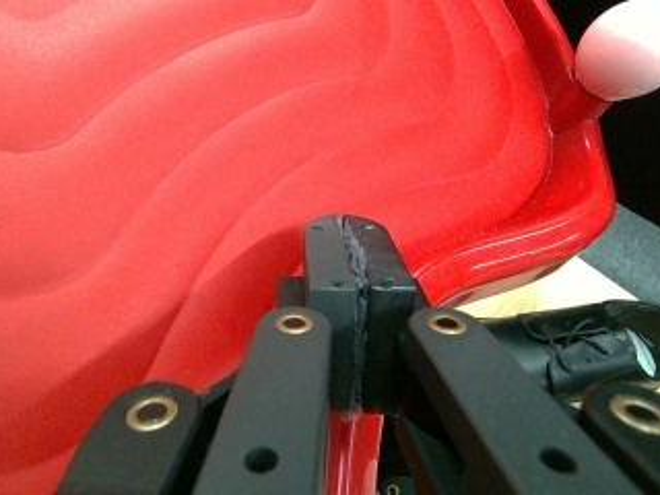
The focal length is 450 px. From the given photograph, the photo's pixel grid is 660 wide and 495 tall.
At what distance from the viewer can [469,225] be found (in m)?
0.131

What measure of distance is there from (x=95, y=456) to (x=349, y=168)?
0.088 meters

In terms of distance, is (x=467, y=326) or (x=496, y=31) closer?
(x=467, y=326)

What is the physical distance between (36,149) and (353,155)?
7.3 centimetres

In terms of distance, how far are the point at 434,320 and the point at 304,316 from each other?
0.021 m

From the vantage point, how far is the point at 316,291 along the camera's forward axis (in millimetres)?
75

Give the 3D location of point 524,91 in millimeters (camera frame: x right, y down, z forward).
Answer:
(66, -53, 157)

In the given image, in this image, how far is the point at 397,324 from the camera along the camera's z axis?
78 mm

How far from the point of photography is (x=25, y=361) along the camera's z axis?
0.245 ft

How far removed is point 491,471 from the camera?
5.0 centimetres

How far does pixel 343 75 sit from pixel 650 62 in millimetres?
88

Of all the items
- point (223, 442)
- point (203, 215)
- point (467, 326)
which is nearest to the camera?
point (223, 442)

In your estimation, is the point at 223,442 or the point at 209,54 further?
the point at 209,54

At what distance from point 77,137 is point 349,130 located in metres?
0.066

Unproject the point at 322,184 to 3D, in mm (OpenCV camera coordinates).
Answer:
(-2, -16, 113)

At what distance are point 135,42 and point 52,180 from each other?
0.034 m

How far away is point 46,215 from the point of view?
78mm

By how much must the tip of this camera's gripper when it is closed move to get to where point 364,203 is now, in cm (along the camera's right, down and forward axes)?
(0.7, -1.4, 0.6)

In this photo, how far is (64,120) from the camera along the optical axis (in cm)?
8.2

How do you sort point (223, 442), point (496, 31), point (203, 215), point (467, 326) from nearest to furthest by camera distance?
point (223, 442) < point (467, 326) < point (203, 215) < point (496, 31)

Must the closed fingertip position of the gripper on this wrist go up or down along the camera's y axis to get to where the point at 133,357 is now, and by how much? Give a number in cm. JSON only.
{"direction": "down", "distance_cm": 1.9}

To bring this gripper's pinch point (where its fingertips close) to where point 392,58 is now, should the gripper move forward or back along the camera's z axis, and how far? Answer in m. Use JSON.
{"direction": "forward", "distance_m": 0.018}

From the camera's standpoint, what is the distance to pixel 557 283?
54.6 cm

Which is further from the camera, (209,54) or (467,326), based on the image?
(209,54)

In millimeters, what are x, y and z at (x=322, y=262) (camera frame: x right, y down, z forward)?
(-1, 3, 82)

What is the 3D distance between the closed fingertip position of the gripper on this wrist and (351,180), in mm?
20

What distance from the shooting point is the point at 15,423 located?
0.073 metres
